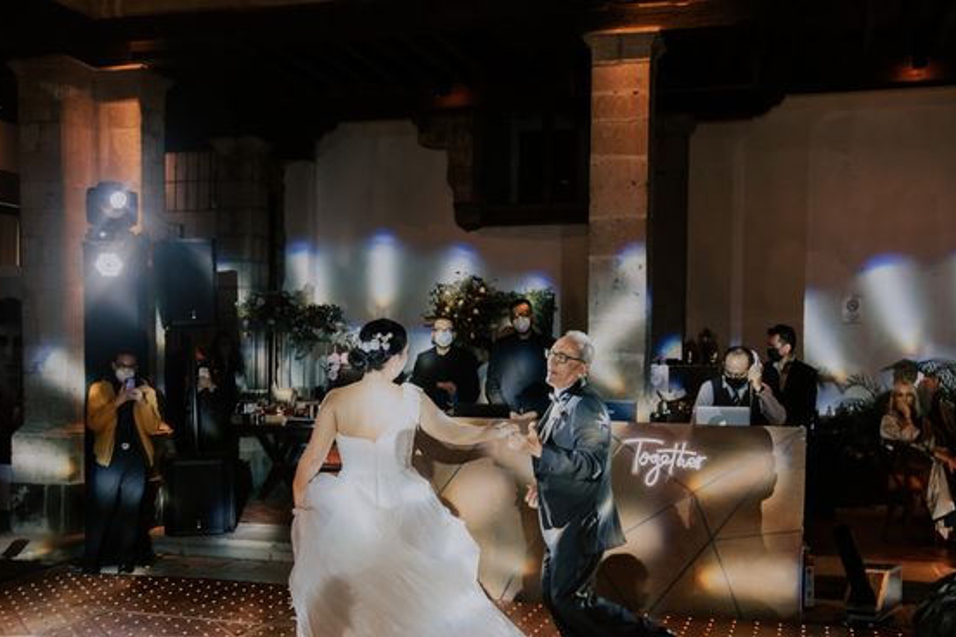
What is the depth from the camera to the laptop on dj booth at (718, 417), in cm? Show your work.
Edges: (693, 415), (750, 416)
Physical size across the line of sight ≈ 39.9 cm
Apparent size = √((750 − 693)² + (416 − 415)²) = 57 px
Focal length ≈ 1130 px
Distance from the camera = focal length × physical size ÷ apparent size = 1130 × 39.9 ÷ 57 = 791.0 cm
